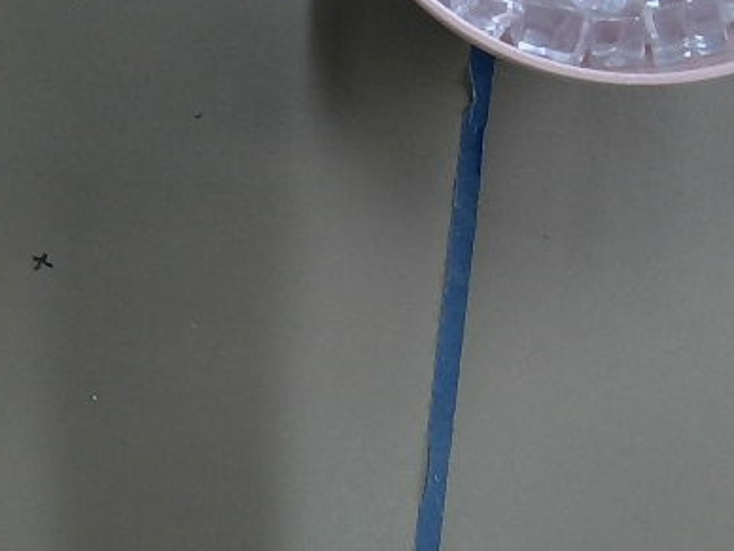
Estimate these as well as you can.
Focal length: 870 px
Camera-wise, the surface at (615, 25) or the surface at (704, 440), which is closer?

the surface at (615, 25)

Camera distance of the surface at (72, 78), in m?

0.355 meters

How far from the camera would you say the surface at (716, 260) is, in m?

0.352 meters

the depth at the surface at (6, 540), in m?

0.367 meters

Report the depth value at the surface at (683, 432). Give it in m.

0.356 meters

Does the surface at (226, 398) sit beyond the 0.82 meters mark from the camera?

no

